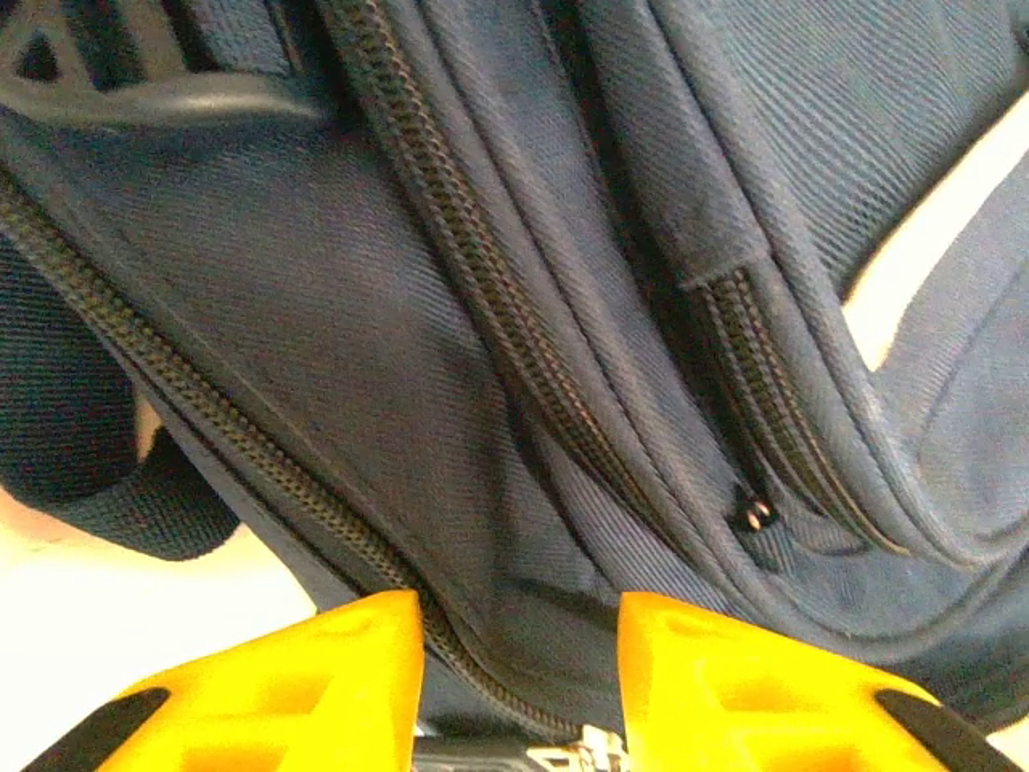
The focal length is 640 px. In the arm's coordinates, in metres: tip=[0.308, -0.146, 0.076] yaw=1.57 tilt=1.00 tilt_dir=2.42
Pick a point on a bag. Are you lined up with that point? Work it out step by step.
Bag: at (534, 309)
Where the gripper would land if it went straight down: (479, 615)
Error right in the picture: about -0.018 m, after correcting for the viewing angle (in raw pixels, the point is right of the landing spot)
Error up in the picture: about 0.040 m
Picture right, in the arm's axes = (cos(yaw), sin(yaw)) = (cos(1.57), sin(1.57)) = (0.001, 1.000)
Picture up, in the arm's axes = (-sin(yaw), cos(yaw)) = (-1.000, 0.001)
Move = error right * picture right + error up * picture up = -0.018 * (0.001, 1.000) + 0.040 * (-1.000, 0.001) = (-0.040, -0.018) m
Goal = tip + move = (0.308, -0.146) + (-0.040, -0.018) = (0.268, -0.164) m
Length of the move = sqrt((-0.040)^2 + (-0.018)^2) = 0.044 m
Lined up (within 0.02 m)? 0.044 >= 0.02, so no
